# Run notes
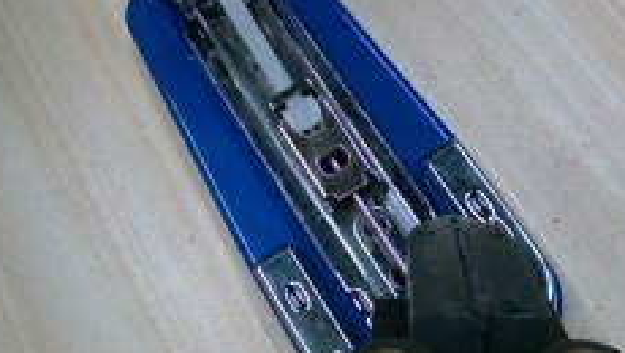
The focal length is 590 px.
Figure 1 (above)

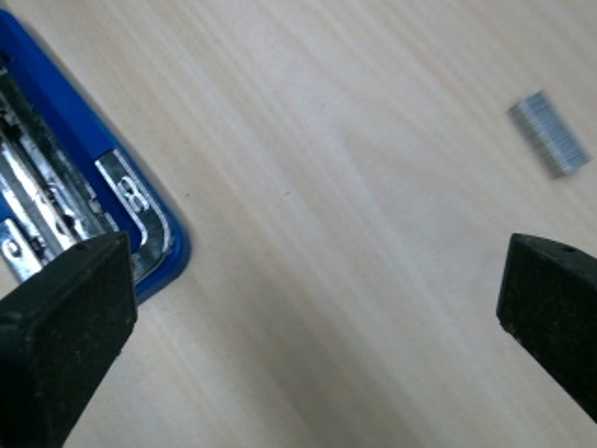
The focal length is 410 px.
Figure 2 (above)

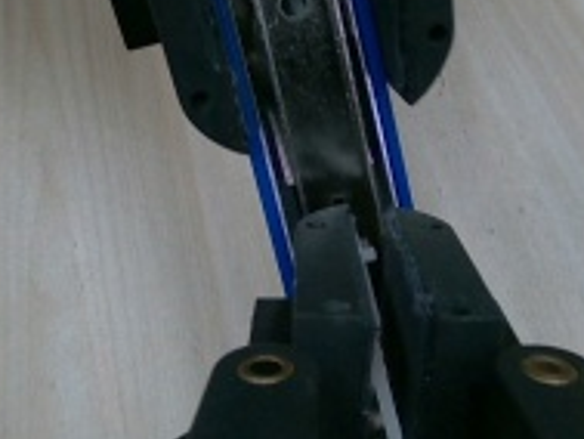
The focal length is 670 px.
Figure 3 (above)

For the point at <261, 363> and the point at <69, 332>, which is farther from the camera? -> the point at <69, 332>
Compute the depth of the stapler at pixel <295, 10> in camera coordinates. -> 8.5 centimetres
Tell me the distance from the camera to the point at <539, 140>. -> 17.8 centimetres
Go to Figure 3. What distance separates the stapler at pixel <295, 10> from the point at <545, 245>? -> 10.8 centimetres
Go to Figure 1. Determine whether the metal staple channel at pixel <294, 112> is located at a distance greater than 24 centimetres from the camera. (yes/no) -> no
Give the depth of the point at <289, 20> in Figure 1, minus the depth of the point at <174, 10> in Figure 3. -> 5.9 centimetres
